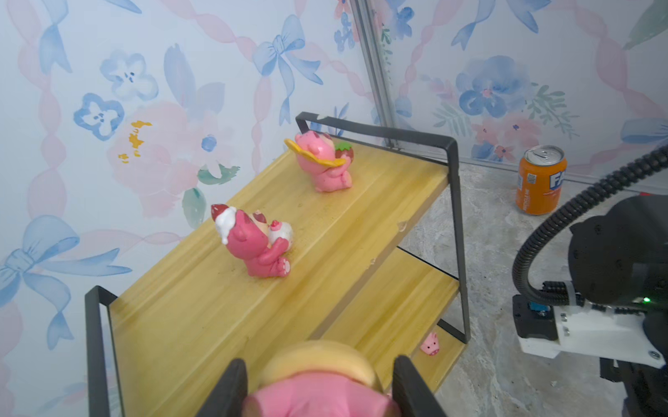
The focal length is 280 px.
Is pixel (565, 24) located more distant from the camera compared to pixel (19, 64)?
yes
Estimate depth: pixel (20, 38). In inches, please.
13.1
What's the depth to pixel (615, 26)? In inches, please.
18.4
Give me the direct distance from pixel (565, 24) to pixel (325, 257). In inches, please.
23.1
